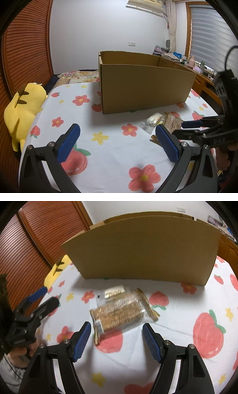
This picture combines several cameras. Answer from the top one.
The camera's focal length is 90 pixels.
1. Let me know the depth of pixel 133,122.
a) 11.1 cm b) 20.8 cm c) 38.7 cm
b
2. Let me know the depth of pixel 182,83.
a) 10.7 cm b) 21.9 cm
b
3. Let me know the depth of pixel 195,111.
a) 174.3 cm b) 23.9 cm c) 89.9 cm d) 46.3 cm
b
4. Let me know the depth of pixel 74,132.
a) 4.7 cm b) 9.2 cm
b
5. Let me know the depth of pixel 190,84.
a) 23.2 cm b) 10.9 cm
a
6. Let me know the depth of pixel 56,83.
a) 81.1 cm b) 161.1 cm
a
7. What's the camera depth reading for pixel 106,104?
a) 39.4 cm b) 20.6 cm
b
